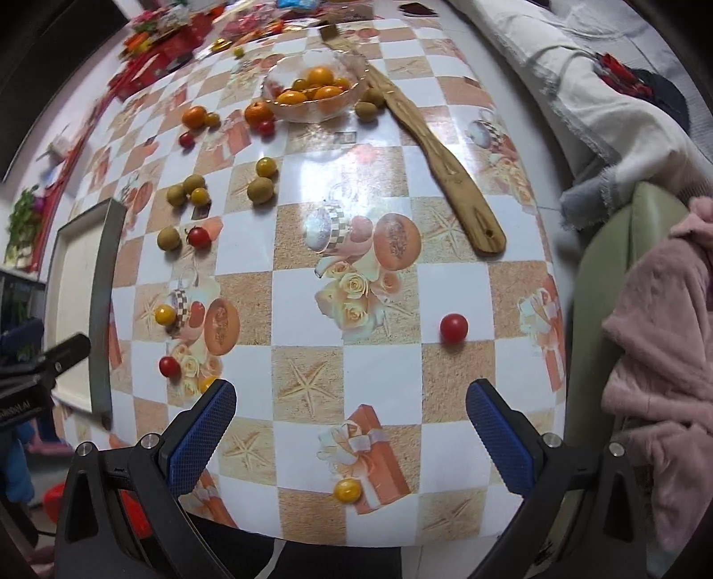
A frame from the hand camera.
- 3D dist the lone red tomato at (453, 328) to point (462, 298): 0.03 m
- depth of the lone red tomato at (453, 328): 0.20 m
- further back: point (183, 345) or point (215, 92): Point (215, 92)
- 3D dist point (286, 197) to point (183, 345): 0.18 m
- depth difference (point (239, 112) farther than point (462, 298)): 0.07 m
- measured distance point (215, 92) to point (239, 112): 0.11 m
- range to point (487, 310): 0.21 m
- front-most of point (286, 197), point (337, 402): Point (337, 402)
